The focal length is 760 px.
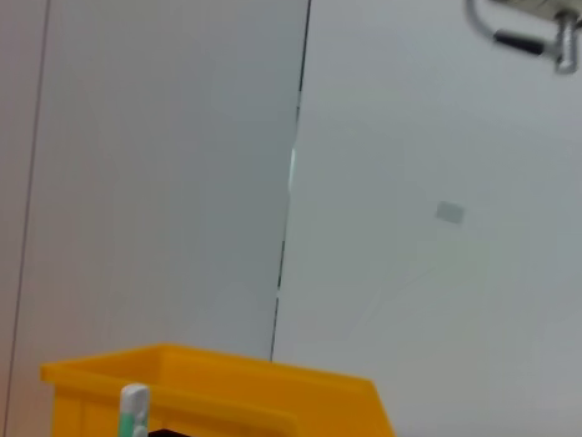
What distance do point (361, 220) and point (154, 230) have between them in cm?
27.6

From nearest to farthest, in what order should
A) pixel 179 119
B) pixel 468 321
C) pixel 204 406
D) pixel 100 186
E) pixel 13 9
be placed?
pixel 204 406
pixel 13 9
pixel 100 186
pixel 179 119
pixel 468 321

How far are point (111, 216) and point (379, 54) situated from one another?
0.391 m

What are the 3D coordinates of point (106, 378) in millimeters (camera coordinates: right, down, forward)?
(-115, 100, 476)

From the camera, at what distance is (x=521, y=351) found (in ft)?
2.611

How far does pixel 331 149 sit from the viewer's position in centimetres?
89.0

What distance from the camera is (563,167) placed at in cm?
79.0

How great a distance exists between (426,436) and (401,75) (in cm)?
40.4

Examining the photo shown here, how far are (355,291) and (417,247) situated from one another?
89 millimetres

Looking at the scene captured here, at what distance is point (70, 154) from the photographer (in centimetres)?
59.0

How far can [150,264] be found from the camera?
686 mm

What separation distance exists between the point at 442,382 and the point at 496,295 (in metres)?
0.113

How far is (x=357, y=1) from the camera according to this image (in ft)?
2.910

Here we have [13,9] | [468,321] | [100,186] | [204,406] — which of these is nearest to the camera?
[204,406]

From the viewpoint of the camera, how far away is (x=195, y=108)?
2.392 ft

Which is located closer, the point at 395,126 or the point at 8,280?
the point at 8,280

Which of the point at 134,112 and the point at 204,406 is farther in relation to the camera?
the point at 134,112

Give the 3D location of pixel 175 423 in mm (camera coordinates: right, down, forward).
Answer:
(-69, 124, 457)

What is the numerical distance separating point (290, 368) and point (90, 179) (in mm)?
219

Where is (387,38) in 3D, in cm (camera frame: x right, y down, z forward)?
(11.0, -20.5, 87.1)

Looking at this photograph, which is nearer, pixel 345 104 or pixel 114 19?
pixel 114 19

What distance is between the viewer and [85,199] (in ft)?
1.992

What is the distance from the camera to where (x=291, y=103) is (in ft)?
2.950
